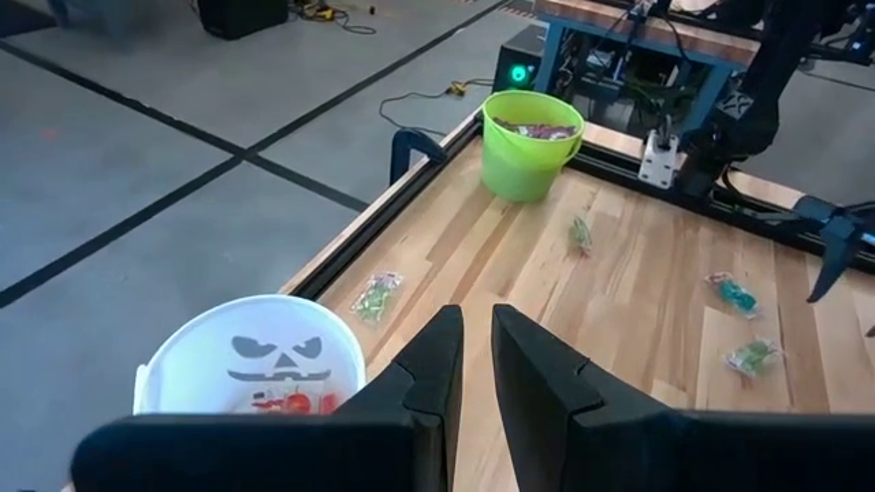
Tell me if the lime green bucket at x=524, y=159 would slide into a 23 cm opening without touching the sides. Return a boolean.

true

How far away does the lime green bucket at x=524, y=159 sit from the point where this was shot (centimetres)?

Roughly 60.8 cm from the viewpoint.

